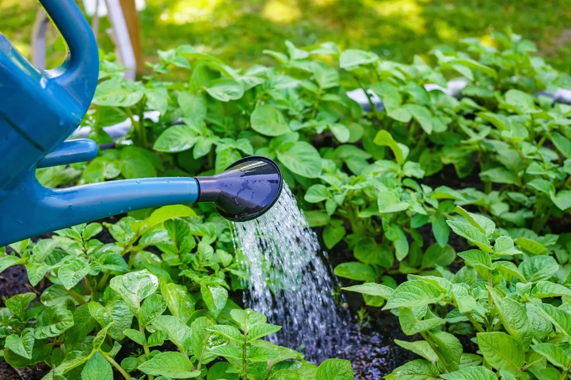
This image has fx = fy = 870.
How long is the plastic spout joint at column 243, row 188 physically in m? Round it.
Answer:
0.11 metres
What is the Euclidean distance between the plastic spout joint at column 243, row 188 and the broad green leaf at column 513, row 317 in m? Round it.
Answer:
0.35 metres
